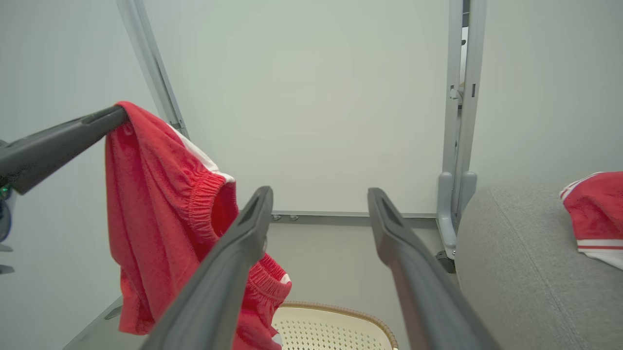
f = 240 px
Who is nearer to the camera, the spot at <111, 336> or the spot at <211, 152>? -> spot at <111, 336>
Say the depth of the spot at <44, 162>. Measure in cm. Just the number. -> 12.4
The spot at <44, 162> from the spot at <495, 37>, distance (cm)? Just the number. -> 84.1
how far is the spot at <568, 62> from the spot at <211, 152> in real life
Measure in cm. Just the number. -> 115.1
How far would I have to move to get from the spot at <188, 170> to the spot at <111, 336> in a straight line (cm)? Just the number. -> 85.7
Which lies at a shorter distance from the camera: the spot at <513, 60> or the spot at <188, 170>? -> spot at <188, 170>
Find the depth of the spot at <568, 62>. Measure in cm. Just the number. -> 55.7
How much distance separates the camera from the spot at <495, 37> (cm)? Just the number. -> 58.4
